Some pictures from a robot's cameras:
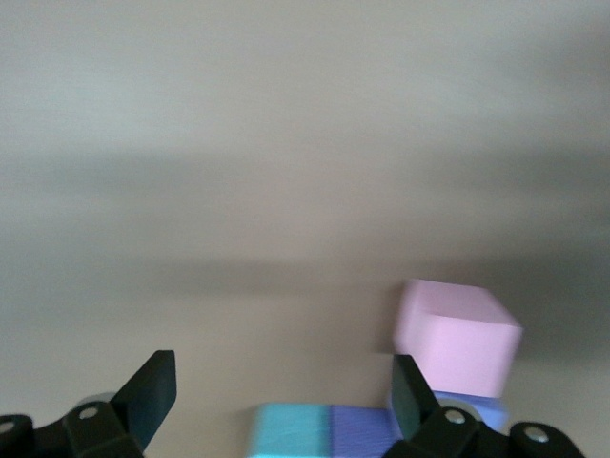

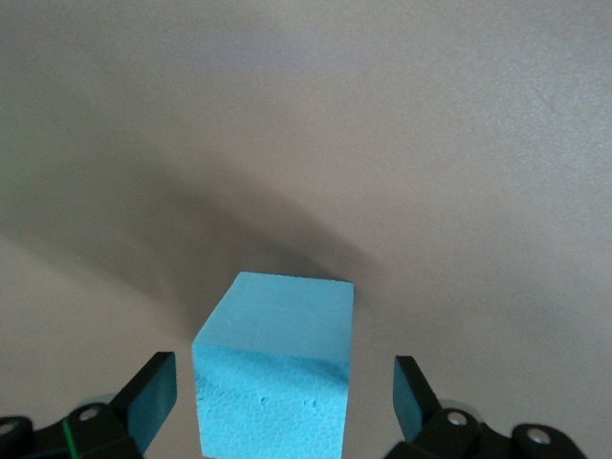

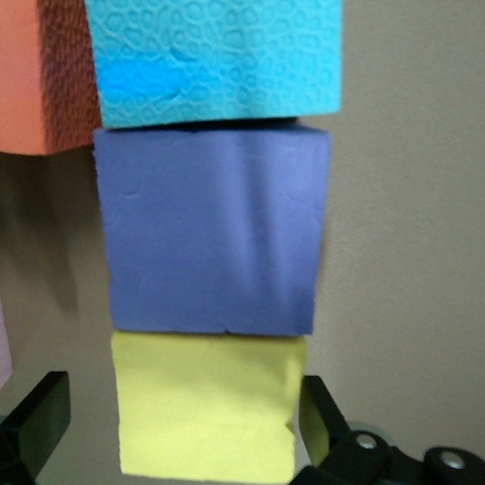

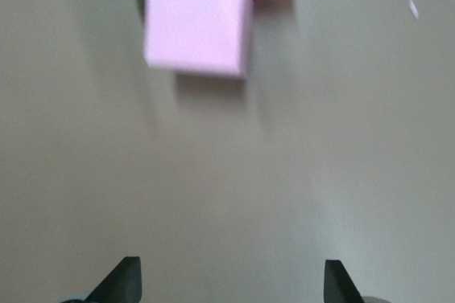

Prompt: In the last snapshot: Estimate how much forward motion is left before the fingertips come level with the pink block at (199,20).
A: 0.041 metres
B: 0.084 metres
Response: A: 0.041 metres

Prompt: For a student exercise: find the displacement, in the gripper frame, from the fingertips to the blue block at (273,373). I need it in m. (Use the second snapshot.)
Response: 0.002 metres to the left, 0.018 metres up, 0.037 metres back

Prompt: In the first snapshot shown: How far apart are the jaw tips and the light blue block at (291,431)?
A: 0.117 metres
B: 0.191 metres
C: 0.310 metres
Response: B: 0.191 metres

